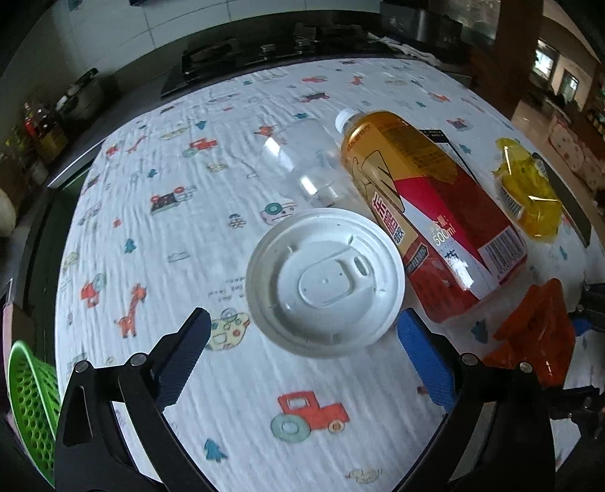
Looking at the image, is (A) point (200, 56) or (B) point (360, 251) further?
(A) point (200, 56)

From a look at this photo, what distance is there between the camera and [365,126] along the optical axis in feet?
0.47

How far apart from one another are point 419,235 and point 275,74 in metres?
0.42

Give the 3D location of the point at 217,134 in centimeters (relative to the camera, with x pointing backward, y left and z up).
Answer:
(-25.3, 10.7, 13.6)

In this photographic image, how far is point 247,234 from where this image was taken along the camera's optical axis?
0.18 metres

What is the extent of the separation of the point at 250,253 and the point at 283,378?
0.295 ft

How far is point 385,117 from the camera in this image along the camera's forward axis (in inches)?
5.52

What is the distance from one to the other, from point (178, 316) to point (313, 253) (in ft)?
0.36

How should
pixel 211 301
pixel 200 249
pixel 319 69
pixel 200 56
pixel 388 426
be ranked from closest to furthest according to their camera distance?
pixel 388 426 < pixel 211 301 < pixel 200 249 < pixel 319 69 < pixel 200 56

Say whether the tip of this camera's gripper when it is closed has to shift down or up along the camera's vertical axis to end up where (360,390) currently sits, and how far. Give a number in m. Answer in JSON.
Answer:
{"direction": "down", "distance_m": 0.052}

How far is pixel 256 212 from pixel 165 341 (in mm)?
128

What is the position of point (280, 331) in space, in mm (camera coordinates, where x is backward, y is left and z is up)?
(-131, 14, -51)

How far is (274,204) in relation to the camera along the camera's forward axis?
0.617 ft

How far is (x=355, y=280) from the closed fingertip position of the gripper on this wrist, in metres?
0.04

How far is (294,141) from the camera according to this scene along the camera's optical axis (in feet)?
0.47

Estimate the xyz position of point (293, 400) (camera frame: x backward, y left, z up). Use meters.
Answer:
(-0.116, 0.006, -0.093)

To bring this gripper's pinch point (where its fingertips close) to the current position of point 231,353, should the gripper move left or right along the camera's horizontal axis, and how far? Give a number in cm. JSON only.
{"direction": "left", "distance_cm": 4.6}

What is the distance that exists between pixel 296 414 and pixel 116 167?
386 millimetres

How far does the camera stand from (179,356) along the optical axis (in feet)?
0.24

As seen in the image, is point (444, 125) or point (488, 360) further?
point (444, 125)

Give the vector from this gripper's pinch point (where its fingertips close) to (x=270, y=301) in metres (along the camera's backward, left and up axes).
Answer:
(-0.013, 0.021, -0.001)

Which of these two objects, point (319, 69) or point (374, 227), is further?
point (319, 69)

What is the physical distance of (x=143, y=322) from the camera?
0.468 feet

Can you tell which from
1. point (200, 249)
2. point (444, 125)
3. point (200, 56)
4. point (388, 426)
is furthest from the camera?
point (200, 56)

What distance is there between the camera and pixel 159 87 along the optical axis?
1.631 ft

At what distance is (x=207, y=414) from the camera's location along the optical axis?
0.364ft

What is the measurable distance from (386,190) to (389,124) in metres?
0.05
